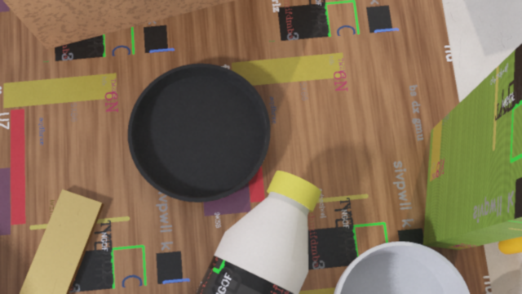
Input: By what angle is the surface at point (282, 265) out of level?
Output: Roughly 26°.
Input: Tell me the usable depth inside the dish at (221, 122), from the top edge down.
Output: Roughly 10 mm.
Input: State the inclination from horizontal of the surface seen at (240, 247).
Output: Roughly 31°.
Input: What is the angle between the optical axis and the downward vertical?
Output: Roughly 13°.
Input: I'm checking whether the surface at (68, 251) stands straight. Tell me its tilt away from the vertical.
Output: Roughly 90°.
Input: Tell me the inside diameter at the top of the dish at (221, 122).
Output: Roughly 86 mm.
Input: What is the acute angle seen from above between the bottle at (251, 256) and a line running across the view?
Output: Roughly 65°.
